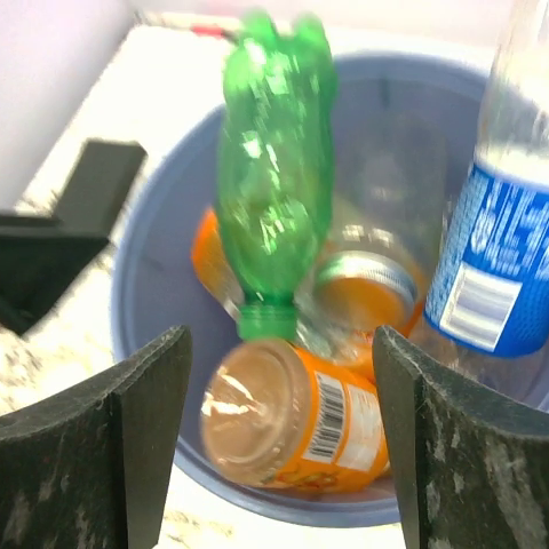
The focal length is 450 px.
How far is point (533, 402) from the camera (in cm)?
18.9
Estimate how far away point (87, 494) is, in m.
0.077
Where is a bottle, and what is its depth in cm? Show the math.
Pixel: (289, 420)
Edges: (290, 487), (302, 350)
Size in pixels = √((302 − 290)² + (487 − 350)²) = 138 px
Physical size ≈ 5.6 cm
Depth = focal length × physical size ÷ size in pixels = 450 × 5.6 ÷ 138 = 18.3 cm
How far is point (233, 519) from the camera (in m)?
0.446
